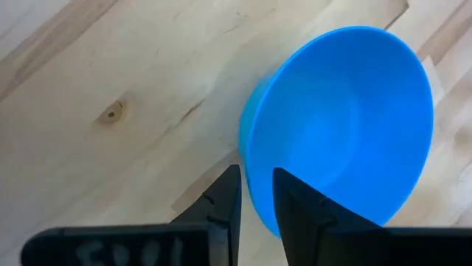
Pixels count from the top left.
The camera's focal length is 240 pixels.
Q1. lateral delta fingertips to the blue bowl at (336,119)
A1. Right 2.3 inches

Q2. How far to go forward till I'm level with the blue bowl?
A2. Approximately 2.6 inches

Q3. How much do I need to move up or down, in my own frame, to center the gripper on the blue bowl?
A3. Up 0.3 inches

